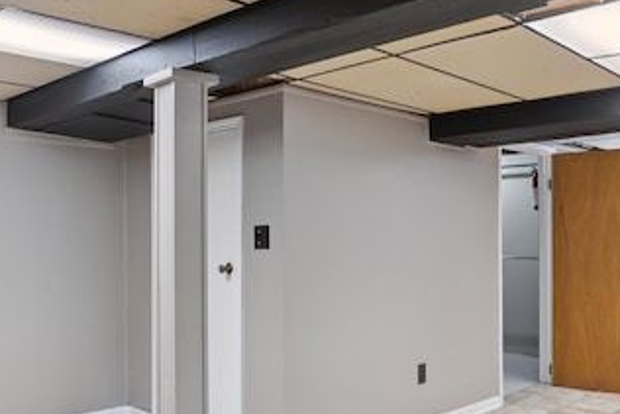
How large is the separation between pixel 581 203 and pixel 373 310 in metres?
2.73

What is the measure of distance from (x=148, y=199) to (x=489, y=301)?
278 cm

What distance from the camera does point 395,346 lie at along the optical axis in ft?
15.0

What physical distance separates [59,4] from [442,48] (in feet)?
5.32

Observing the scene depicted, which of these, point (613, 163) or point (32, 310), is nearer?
point (32, 310)

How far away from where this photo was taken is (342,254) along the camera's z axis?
424 cm

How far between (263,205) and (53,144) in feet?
6.27

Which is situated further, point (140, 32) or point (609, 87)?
point (609, 87)

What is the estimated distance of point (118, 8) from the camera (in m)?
2.81

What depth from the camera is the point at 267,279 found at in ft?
13.2

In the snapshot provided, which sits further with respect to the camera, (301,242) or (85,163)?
(85,163)

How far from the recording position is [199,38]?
3.04 m

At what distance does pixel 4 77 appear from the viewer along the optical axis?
13.2 ft

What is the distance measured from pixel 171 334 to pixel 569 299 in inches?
166

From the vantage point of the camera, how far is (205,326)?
10.8 feet

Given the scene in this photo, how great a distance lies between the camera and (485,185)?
214 inches

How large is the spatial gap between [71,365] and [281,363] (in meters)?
2.01

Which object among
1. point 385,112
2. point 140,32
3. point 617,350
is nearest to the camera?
point 140,32

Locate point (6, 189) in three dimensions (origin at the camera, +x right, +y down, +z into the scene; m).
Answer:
(-2.07, -0.11, 4.84)

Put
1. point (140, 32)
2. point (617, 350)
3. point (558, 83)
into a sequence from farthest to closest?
1. point (617, 350)
2. point (558, 83)
3. point (140, 32)

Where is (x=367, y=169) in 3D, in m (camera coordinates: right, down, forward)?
(0.38, -0.24, 4.44)

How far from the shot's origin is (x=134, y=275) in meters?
5.34

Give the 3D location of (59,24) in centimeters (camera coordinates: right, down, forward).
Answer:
(-106, -77, 302)
